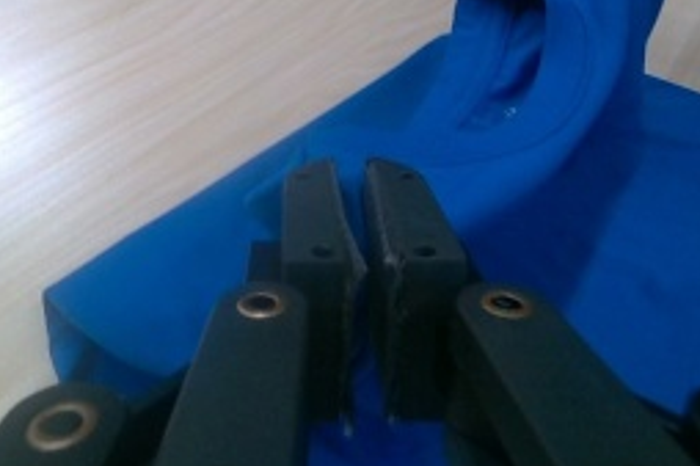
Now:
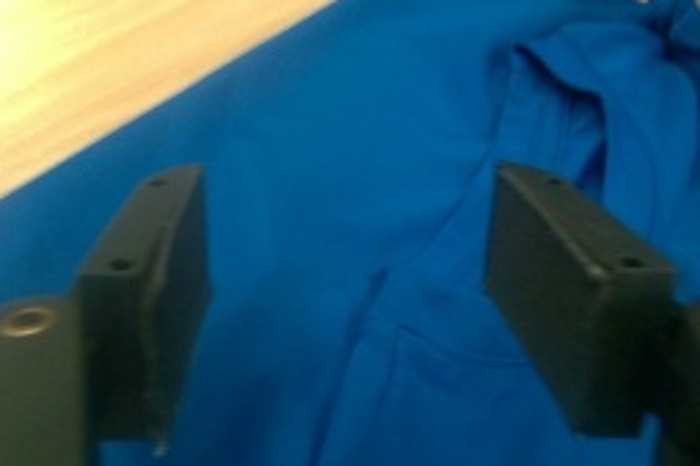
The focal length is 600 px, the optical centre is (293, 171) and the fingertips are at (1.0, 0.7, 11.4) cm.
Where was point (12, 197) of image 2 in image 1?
[140, 232]
